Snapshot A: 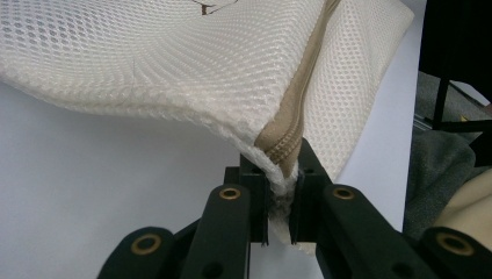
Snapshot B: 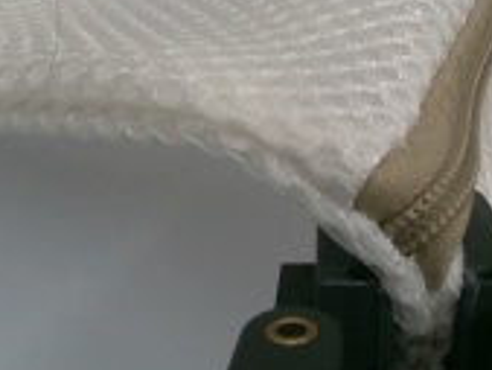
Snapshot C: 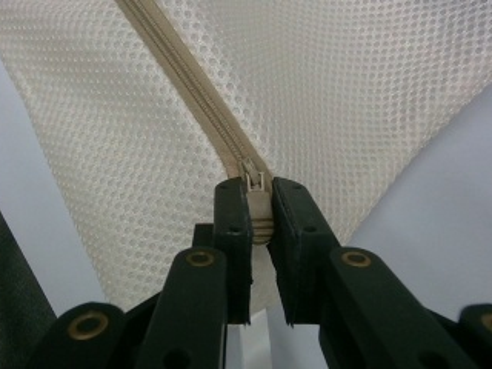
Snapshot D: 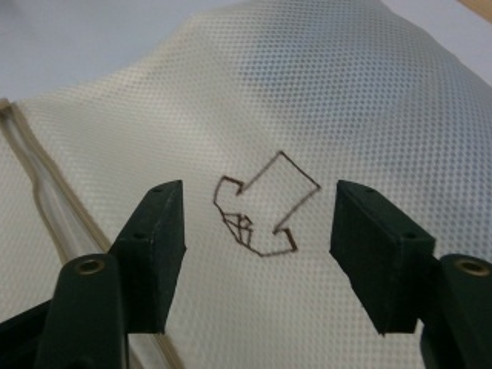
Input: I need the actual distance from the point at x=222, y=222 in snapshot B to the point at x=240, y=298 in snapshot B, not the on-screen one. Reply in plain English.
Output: My estimate is 2.2 centimetres.
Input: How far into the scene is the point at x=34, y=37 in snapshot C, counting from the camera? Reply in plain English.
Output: 13.0 centimetres or so.
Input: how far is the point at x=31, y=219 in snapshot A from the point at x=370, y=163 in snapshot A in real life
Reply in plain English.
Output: Approximately 21.6 centimetres.
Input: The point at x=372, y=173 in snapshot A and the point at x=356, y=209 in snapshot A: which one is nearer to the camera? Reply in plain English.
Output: The point at x=356, y=209 in snapshot A, it seems.
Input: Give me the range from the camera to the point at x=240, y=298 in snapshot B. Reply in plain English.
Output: The camera is 15.6 centimetres from the point at x=240, y=298 in snapshot B.
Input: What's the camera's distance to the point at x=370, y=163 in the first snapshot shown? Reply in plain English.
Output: It's roughly 16.9 centimetres from the lens.
